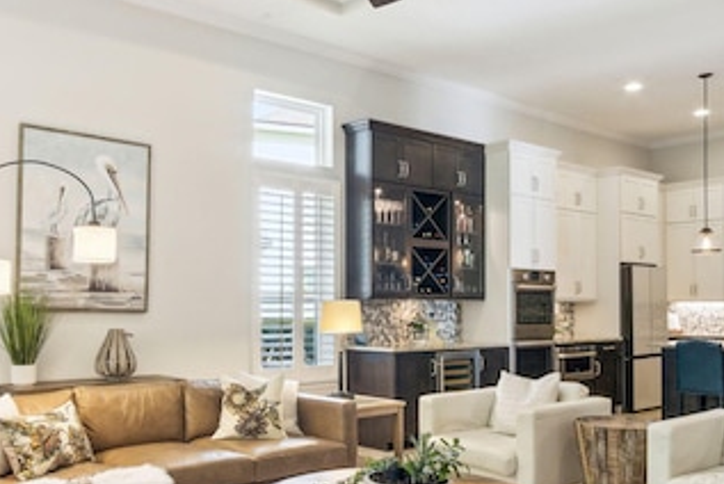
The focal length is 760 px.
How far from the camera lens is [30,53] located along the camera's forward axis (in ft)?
16.3

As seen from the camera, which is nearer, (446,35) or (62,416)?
(62,416)

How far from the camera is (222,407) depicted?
468cm

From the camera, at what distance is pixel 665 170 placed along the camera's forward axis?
10517 mm

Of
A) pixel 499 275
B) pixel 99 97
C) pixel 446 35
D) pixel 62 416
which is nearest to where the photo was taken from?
pixel 62 416

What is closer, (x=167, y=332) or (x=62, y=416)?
(x=62, y=416)

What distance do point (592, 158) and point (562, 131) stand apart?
0.69m

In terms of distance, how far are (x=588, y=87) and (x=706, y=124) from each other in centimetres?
247

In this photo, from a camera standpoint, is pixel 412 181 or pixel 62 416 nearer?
pixel 62 416

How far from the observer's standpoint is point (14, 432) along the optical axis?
3609mm

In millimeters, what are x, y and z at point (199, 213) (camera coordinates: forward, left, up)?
(5760, 1246, 210)

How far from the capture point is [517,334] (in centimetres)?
764

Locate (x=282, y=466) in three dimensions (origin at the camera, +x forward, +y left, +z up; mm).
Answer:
(4266, 465, -1306)

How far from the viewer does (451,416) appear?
4991 millimetres

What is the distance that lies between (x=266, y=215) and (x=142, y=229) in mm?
1121

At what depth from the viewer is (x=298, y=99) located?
6.55 meters

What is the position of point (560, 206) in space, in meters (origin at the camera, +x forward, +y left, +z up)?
(8.54, -2.18, 0.37)

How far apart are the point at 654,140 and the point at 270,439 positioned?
7.85 metres

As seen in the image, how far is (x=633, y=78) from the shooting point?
7.76 meters

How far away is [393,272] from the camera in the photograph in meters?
6.83

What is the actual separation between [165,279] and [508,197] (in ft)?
12.4

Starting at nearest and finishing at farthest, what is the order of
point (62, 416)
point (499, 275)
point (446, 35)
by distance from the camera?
point (62, 416)
point (446, 35)
point (499, 275)

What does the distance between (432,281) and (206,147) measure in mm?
2574
